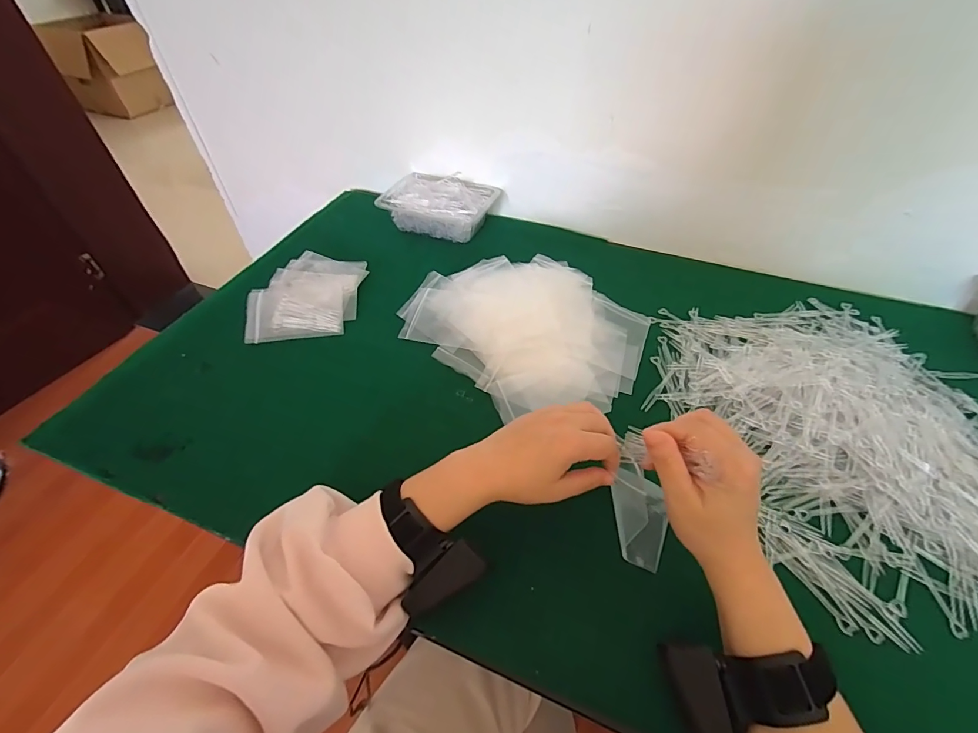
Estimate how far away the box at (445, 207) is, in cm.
73.0
